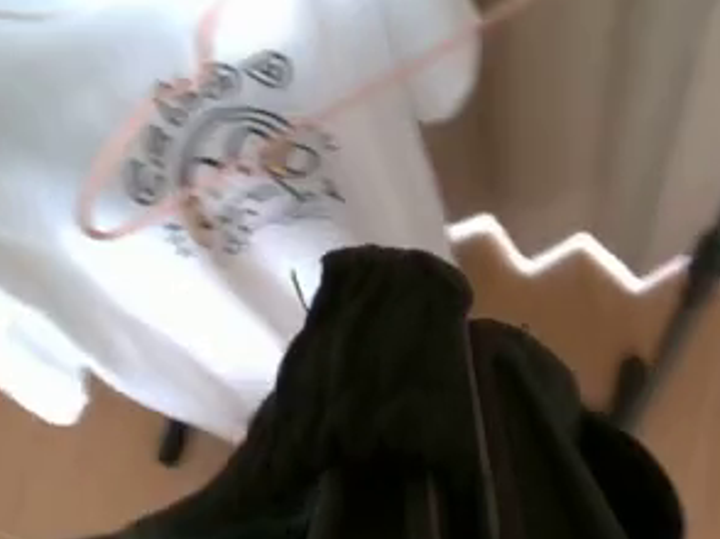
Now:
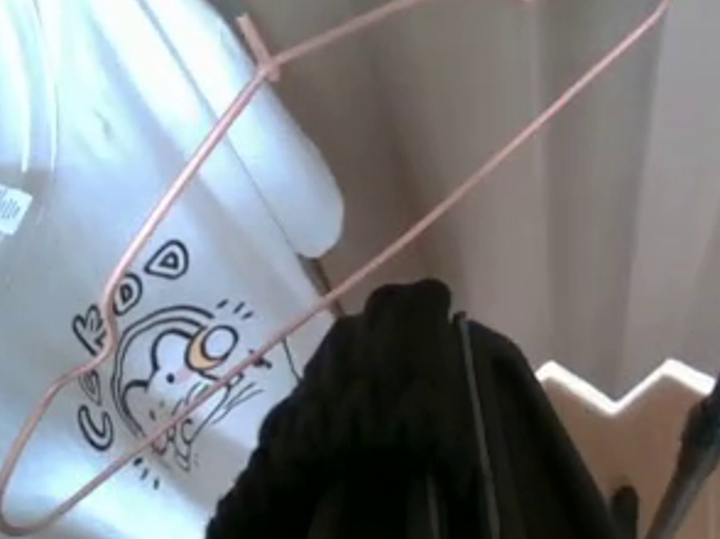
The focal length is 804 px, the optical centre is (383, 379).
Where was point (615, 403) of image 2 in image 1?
[639, 280]
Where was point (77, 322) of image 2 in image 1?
[160, 86]
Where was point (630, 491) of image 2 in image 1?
[637, 360]
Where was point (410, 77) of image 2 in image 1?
out of view
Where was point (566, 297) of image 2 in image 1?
[611, 163]
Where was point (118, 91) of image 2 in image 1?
out of view
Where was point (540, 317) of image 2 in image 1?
[582, 181]
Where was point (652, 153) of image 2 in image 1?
out of view
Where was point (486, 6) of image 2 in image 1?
out of view
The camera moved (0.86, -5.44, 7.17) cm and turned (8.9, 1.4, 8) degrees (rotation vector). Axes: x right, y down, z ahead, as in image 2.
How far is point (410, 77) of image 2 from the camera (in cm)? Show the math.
Match in image 1: out of view, so can't triangulate
Depth ≈ 74.6 cm
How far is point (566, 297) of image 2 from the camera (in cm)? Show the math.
Match in image 1: (611, 163)
Lens distortion: small
Without the rotation = (611, 163) rotated by (-8.9, -1.4, -8) degrees = (561, 266)
Shift in y = 266 - 297 = -31 px
Pixels from centre = 266 - 379 = -113 px
Depth = (focal length · move down - pixels from centre · move ahead) / shift = (804 · (-5.44) - (-113) · 7.17) / (-31) = (-4373.76 - (-810.21)) / (-31) = -3563.55 / (-31) = 115.0 cm
